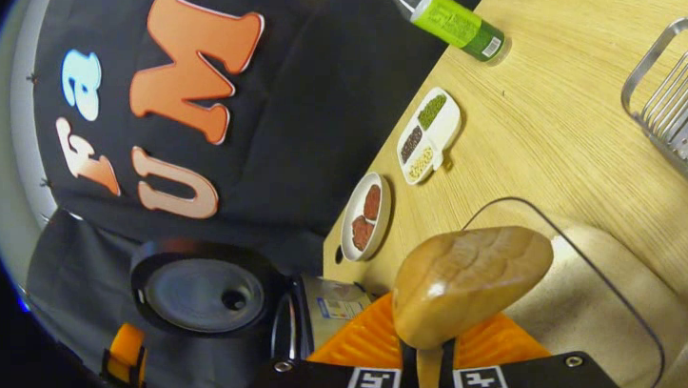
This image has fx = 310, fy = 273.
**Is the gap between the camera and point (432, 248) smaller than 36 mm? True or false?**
False

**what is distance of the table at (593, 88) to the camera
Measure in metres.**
It's 0.212 m away.

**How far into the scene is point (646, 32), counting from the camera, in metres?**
Its depth is about 0.140 m.

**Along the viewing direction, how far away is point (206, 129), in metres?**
It's roughly 0.720 m from the lens.

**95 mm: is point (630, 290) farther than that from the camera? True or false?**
True

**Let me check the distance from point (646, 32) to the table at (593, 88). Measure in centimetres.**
Somewhere around 9.6 cm.

